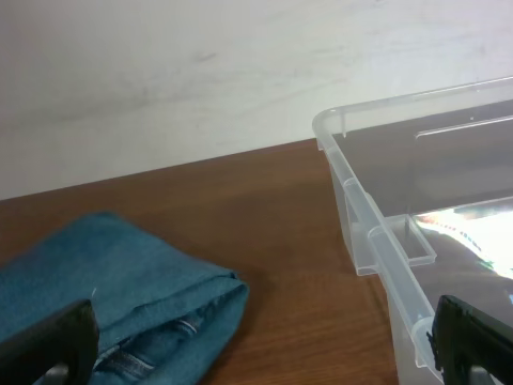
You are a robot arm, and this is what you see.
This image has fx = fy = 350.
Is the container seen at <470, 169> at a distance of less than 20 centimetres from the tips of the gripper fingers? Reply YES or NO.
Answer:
NO
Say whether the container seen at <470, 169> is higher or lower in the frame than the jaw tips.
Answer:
The container seen at <470, 169> is higher in the frame.
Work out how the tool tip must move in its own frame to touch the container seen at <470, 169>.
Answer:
The gripper should go 211 millimetres right, 63 millimetres down and 263 millimetres forward.
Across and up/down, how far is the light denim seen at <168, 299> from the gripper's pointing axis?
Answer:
It's 76 millimetres left and 118 millimetres down.
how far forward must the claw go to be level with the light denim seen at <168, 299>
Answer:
Around 132 millimetres forward.
